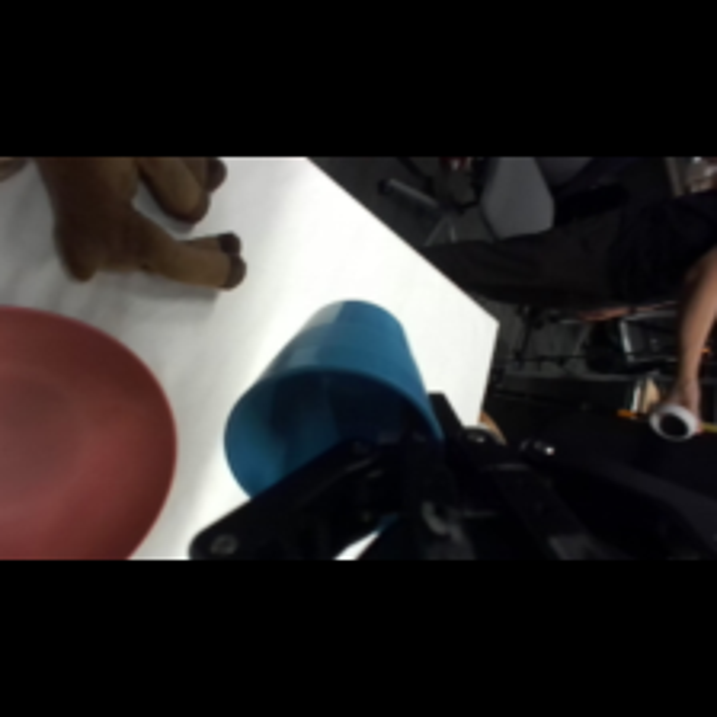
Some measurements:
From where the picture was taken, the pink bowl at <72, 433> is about 26.0 centimetres away.
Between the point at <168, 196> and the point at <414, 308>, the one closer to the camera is the point at <168, 196>.
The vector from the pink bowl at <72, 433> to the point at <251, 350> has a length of 14.7 centimetres.
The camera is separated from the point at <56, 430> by 25.5 centimetres.
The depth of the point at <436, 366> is 56.3 centimetres.
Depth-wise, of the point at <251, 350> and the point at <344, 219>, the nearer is the point at <251, 350>.
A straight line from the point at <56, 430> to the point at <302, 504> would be 24.8 centimetres long.
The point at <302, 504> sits 9.1 centimetres from the camera.
